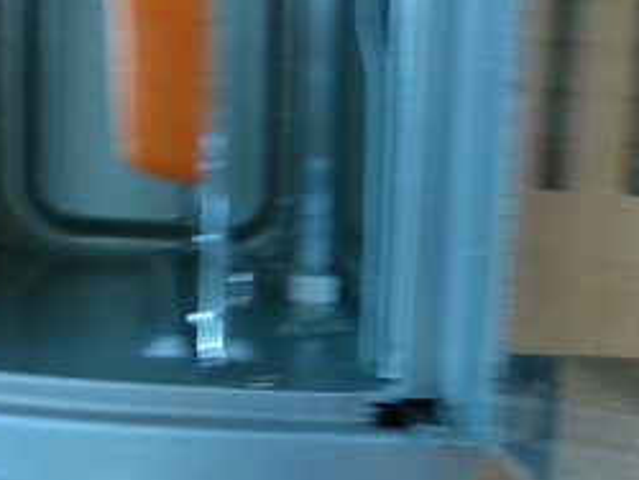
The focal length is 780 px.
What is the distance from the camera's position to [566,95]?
198mm

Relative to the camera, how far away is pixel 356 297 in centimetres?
31.1

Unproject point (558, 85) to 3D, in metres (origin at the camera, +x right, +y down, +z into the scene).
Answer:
(0.061, -0.039, 0.197)

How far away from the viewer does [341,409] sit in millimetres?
202

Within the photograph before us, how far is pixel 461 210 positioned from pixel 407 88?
0.034 m

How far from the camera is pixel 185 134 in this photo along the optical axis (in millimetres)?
190

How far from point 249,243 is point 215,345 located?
0.213 m

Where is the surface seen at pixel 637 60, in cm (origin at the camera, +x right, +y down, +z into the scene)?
(8.2, -4.7, 19.9)

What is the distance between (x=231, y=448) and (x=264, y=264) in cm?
19.7

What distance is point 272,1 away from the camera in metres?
0.396

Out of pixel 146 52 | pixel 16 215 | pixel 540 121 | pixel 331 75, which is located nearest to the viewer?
pixel 146 52

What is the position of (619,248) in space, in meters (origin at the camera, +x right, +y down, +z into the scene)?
(0.080, 0.002, 0.208)

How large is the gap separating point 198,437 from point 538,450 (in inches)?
6.28

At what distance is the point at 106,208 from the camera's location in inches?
16.02

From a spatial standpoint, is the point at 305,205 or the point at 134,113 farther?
the point at 305,205

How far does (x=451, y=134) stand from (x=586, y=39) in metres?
0.042

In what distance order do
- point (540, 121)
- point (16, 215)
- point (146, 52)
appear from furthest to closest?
point (16, 215), point (540, 121), point (146, 52)

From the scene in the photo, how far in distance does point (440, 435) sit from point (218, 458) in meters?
0.055

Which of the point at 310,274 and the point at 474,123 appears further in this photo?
the point at 310,274

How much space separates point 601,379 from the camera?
0.256 m

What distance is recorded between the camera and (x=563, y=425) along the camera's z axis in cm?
28.0

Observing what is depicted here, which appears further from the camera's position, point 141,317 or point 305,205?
point 305,205

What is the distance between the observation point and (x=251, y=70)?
402 millimetres
